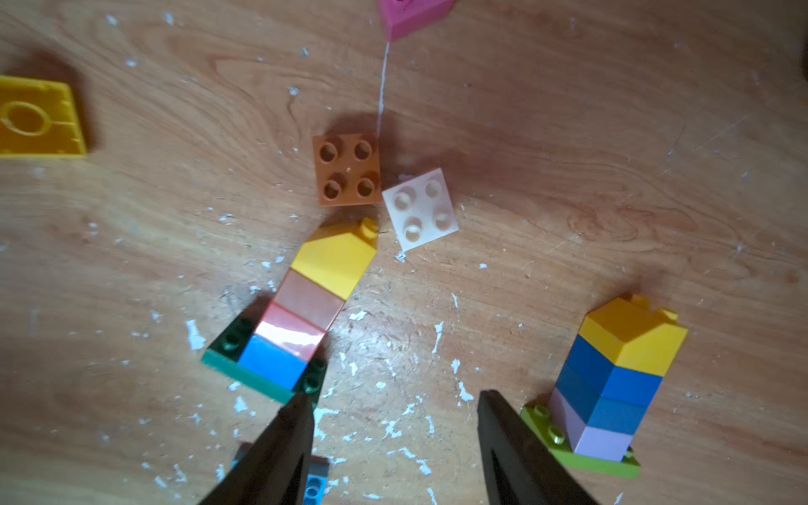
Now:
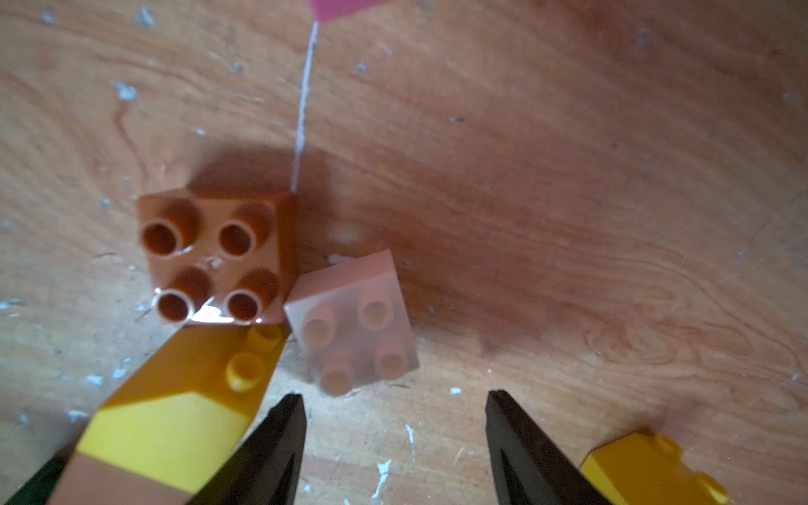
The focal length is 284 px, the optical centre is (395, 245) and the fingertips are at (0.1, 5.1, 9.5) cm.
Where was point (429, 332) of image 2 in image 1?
[462, 223]
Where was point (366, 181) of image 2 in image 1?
[418, 127]
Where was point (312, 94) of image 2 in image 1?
[387, 80]
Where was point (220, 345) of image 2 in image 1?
[354, 215]
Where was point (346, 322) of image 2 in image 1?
[417, 197]
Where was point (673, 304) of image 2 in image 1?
[628, 194]
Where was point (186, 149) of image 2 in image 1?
[321, 118]
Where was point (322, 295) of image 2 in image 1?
[402, 184]
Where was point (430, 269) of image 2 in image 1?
[459, 179]
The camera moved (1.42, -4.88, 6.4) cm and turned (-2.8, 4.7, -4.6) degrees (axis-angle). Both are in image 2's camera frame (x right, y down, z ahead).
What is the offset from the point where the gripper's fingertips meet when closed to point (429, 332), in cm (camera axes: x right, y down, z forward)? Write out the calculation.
Match in image 1: (462, 223)
Lens distortion: small
Without the rotation = (462, 223) rotated by (2.8, -4.7, 4.6) degrees = (440, 214)
Parallax in y = 214 − 332 = -118 px
Pixels from centre = 214 − 245 = -31 px
Depth = (focal length × move down − pixels from centre × move ahead) / parallax = (284 × (-4.88) − (-31) × 6.4) / (-118) = (-1385.92 − (-198.4)) / (-118) = -1187.52 / (-118) = 10.1 cm
Right of the camera ≈ 1.2 cm
Down from the camera ≈ 2.9 cm
From the fingertips = (right, down, depth) − fingertips = (1.2, 2.9, 10.1) − (0.1, 5.1, 9.5) = (1.1, -2.2, 0.6) cm
Between the fingers? maybe
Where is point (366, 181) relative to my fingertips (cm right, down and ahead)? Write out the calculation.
Match in image 1: (418, 127)
Lens distortion: small, but non-square pixels can throw off triangulation
Estimated depth ≈ 9.0 cm
Right of the camera = (x − centre x) × depth / focal length = (366 − 395) × 9.0 / 284 = -0.9 cm
Down from the camera = (y − centre y) × depth / focal length = (181 − 245) × 9.0 / 284 = -2.0 cm
From the fingertips = (right, down, depth) − fingertips = (-0.9, -2.0, 9.0) − (0.1, 5.1, 9.5) = (-1.0, -7.1, -0.5) cm
Between the fingers? no
